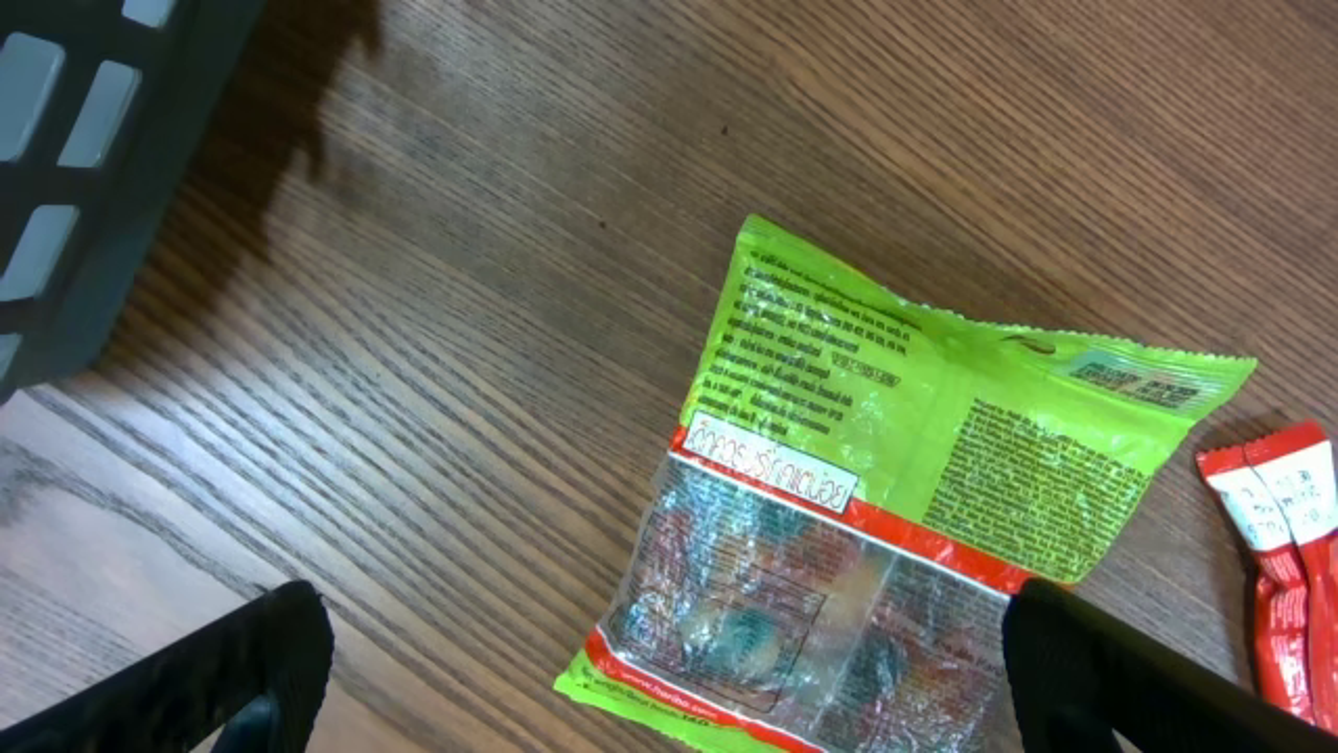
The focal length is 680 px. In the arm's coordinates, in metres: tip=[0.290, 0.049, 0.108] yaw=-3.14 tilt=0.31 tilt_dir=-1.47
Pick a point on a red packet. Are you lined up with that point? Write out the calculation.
Red packet: at (1288, 457)
Where the gripper would land: (680, 442)
Error right in the image ≈ 0.184 m
Error up in the image ≈ -0.003 m
Image right, in the arm's axes = (cos(yaw), sin(yaw)) = (cos(-3.14), sin(-3.14)) = (-1.000, -0.002)
Image up, in the arm's axes = (-sin(yaw), cos(yaw)) = (0.002, -1.000)
Move = error right × image right + error up × image up = 0.184 × (-1.000, -0.002) + (-0.003) × (0.002, -1.000) = (-0.184, 0.003) m
Goal = tip + move = (0.290, 0.049) + (-0.184, 0.003) = (0.106, 0.052) m
Distance to move = √((-0.184)² + 0.003²) = 0.184 m
Lined up (within 0.02 m)? 0.184 ≥ 0.02, so no
